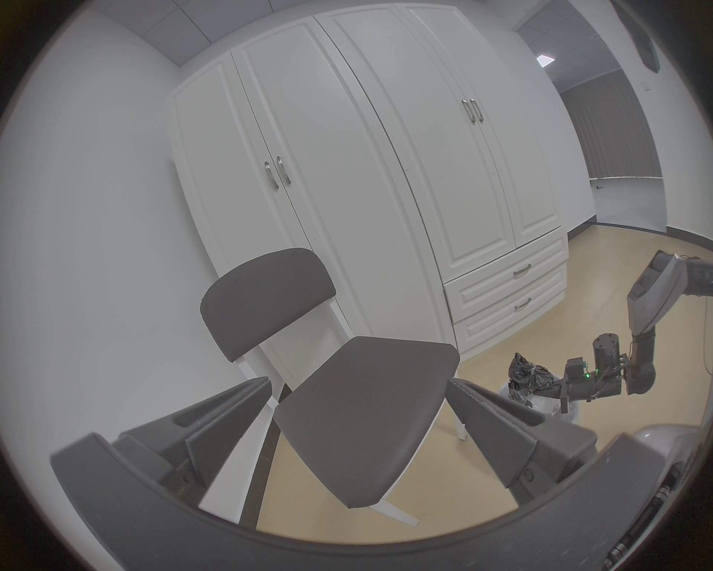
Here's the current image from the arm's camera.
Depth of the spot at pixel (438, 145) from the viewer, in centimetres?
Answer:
57.1 cm.
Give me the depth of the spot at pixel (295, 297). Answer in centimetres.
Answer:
54.3 cm.
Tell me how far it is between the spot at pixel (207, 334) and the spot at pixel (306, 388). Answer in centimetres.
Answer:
59.8 cm.
